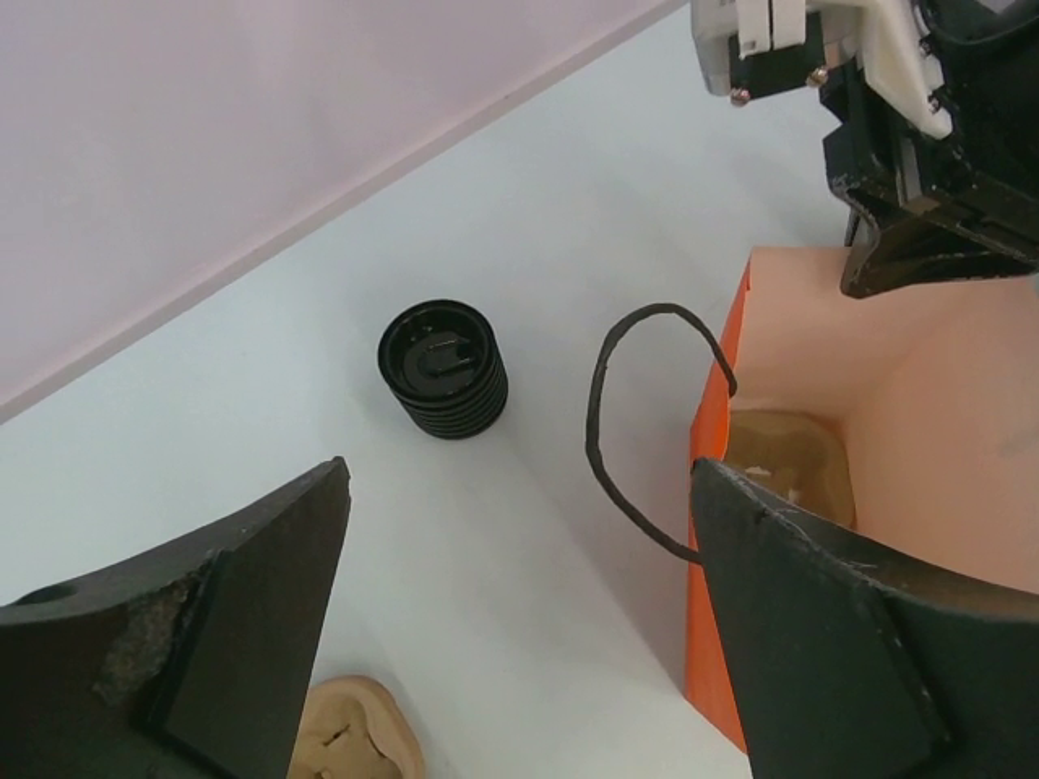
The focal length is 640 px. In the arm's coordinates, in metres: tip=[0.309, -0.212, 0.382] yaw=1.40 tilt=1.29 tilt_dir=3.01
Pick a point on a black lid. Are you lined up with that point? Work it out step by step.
Black lid: at (442, 365)
Spot straight below the gripper: (586, 603)
Offset right in the picture ≈ -0.102 m
Offset up in the picture ≈ 0.172 m
Picture right, in the arm's axes = (cos(yaw), sin(yaw)) = (cos(1.40), sin(1.40)) = (0.170, 0.985)
Picture up, in the arm's axes = (-sin(yaw), cos(yaw)) = (-0.985, 0.170)
Move = offset right × picture right + offset up × picture up = -0.102 × (0.170, 0.985) + 0.172 × (-0.985, 0.170) = (-0.187, -0.071) m
New position = tip + move = (0.309, -0.212) + (-0.187, -0.071) = (0.122, -0.283) m
Length of the move = √((-0.187)² + (-0.071)²) = 0.200 m
Lined up (within 0.02 m)? 0.200 ≥ 0.02, so no
